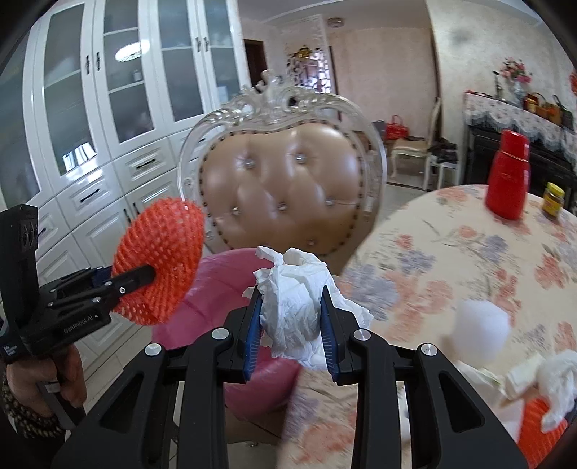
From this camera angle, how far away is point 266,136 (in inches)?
19.86

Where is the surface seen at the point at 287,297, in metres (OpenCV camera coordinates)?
(-0.001, 0.028, 0.105)

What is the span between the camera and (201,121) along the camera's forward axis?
48.6 centimetres

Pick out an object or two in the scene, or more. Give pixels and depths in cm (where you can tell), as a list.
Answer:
- crumpled white tissue [294,307]: 10.5 cm
- pink bin [231,274]: 39.2 cm
- orange net [159,260]

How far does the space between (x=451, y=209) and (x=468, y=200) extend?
106mm

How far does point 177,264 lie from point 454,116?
9.112ft

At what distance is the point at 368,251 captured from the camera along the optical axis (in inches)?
15.22

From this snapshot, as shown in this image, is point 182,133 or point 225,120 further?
point 182,133

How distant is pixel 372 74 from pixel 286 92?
371.3cm

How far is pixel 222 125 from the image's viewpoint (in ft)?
1.671

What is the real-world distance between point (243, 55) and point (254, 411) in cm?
202.3

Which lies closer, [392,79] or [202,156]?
[202,156]

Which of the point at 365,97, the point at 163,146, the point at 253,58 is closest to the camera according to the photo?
the point at 163,146

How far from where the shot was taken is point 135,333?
1.136m

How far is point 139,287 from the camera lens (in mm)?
160

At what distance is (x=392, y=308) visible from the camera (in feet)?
0.912

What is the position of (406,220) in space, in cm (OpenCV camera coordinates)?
(25.9, -3.9, 44.8)

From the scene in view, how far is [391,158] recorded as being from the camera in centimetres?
246.6
